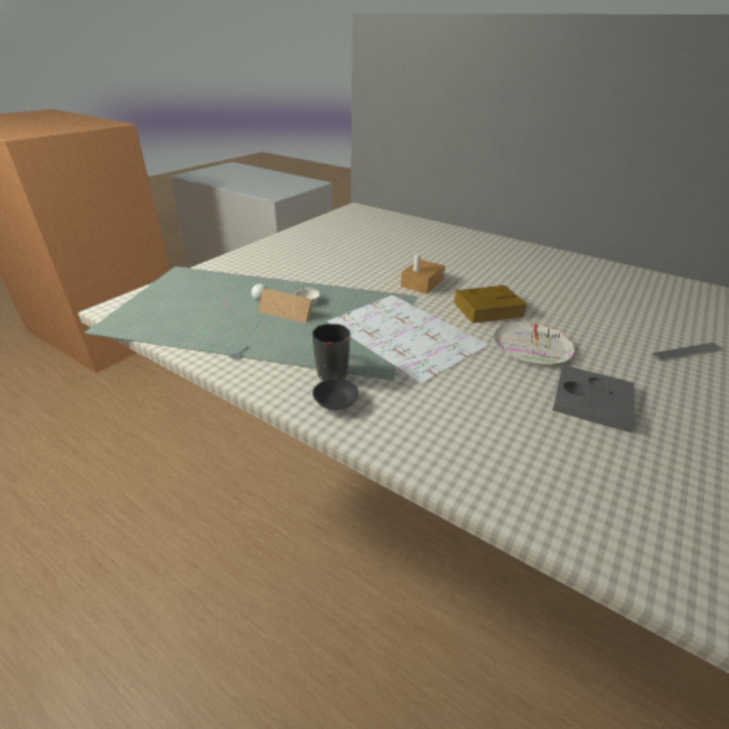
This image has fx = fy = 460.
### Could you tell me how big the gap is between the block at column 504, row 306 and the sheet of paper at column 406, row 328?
About 1.9 inches.

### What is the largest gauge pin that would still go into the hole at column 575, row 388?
About 1.7 inches.

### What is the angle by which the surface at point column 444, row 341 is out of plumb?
About 90 deg.

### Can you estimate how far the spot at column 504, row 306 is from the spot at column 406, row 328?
About 9.3 inches.

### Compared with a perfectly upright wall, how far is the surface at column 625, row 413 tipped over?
About 90 deg.

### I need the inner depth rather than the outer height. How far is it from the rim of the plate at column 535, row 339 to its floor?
About 0.4 inches.

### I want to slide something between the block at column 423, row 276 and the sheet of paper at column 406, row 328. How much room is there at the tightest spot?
About 2.3 inches.

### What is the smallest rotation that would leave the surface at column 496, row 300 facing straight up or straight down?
About 2 deg.

